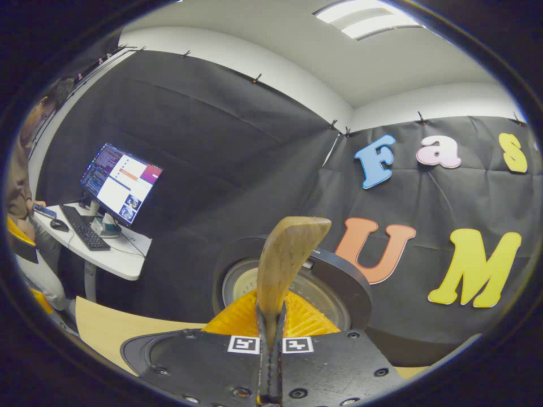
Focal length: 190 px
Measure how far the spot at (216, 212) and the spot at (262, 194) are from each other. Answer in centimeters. My estimate is 27.4 centimetres.
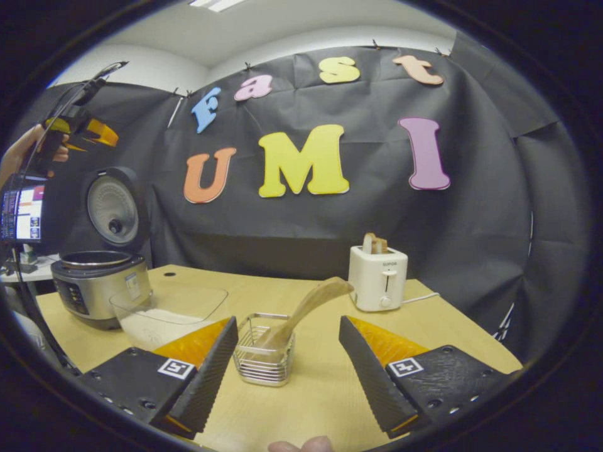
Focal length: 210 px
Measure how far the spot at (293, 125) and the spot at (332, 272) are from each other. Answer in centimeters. My estimate is 66.3 centimetres.
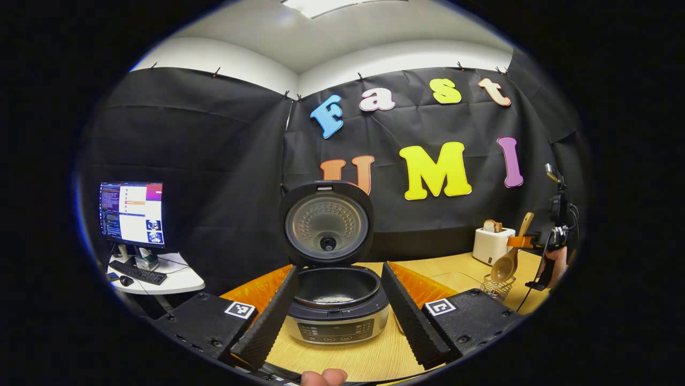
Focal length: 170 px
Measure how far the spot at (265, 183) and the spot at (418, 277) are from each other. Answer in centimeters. My estimate is 101.7 centimetres.
